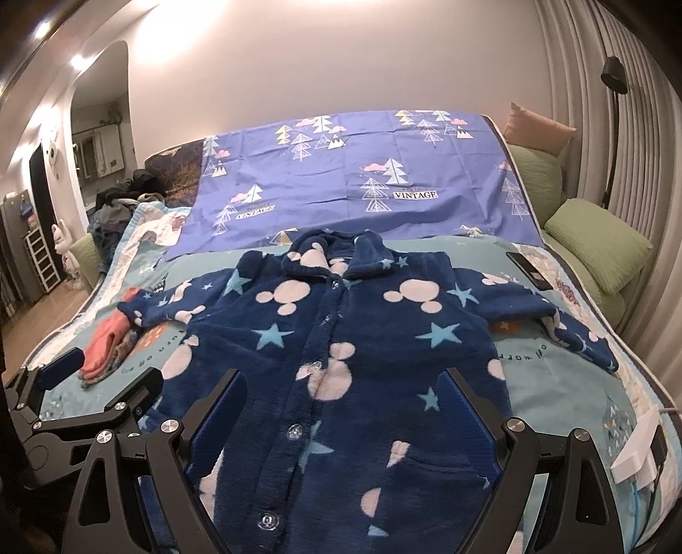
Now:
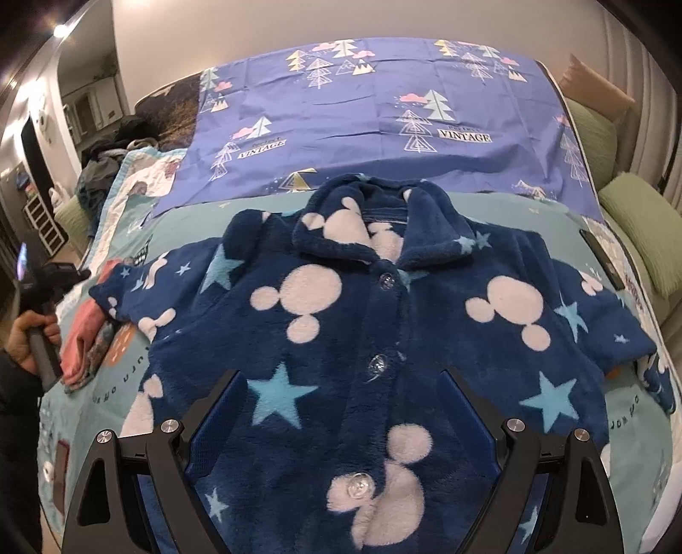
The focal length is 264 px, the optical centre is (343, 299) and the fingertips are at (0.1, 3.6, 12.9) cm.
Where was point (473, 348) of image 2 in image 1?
[385, 313]
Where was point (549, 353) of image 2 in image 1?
[440, 313]
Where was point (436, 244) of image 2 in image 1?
[367, 264]
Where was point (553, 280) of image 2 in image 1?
[450, 276]
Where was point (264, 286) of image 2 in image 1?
[264, 291]
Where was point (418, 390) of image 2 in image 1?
[349, 330]
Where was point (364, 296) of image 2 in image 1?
[322, 293]
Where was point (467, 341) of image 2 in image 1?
[382, 310]
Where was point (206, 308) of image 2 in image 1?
[227, 303]
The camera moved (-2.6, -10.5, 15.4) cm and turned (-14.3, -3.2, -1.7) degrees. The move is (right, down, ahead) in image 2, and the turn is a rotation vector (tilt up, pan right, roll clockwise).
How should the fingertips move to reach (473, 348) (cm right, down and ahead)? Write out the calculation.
Same point in image 1: (385, 313)
Lens distortion: large, but it has little effect on this depth
With the camera's turn undone = (385, 313) rotated by (14.3, 3.2, 1.7) degrees = (402, 248)
Shift in y = 248 - 348 = -100 px
Pixels from centre = 248 - 299 = -51 px
Depth = (focal length * move down - pixels from centre * move ahead) / shift = (264 * (-10.5) - (-51) * 15.4) / (-100) = (-2772 - (-785.4)) / (-100) = -1986.6 / (-100) = 19.9 cm
Right of the camera ~ 10.9 cm
Down from the camera ~ 4.1 cm
Offset = (right, down, depth) - fingertips = (10.9, 4.1, 19.9) - (0.1, 3.6, 12.9) = (10.8, 0.5, 7.0) cm
Is that point where the fingertips would close? no
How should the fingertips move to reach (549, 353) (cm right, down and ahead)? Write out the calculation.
Same point in image 1: (440, 313)
Lens distortion: too large to triangulate
Depth ~ 16.9 cm
Right of the camera ~ 17.4 cm
Down from the camera ~ 4.6 cm
Offset = (right, down, depth) - fingertips = (17.4, 4.6, 16.9) - (0.1, 3.6, 12.9) = (17.3, 1.0, 4.0) cm
Is that point where the fingertips would close? no
